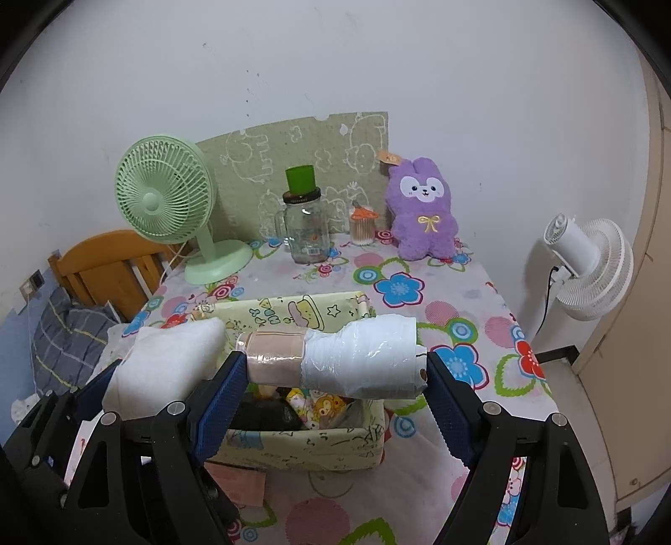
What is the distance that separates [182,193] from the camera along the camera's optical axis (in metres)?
0.348

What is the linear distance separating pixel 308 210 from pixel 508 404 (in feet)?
1.406

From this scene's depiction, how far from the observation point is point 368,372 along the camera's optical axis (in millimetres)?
104

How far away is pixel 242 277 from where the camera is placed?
0.500m

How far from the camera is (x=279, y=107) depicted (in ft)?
1.471

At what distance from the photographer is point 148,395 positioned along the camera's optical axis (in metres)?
0.092

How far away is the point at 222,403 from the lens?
0.081 meters

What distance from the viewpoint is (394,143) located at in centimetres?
48.6

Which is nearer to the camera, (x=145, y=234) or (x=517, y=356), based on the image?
(x=517, y=356)

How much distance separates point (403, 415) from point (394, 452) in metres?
0.043

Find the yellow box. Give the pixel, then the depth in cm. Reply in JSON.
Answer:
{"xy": [302, 445], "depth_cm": 14.6}

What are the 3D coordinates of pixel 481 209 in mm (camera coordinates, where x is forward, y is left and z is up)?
(552, -372, 196)

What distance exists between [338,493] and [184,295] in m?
0.461

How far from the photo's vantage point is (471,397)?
75 millimetres

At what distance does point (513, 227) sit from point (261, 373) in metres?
0.726

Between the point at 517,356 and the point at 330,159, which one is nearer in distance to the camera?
the point at 517,356

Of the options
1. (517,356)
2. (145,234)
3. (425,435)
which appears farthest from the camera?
(145,234)

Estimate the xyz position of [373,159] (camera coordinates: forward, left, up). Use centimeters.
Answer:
(51.3, -8.8, 27.9)
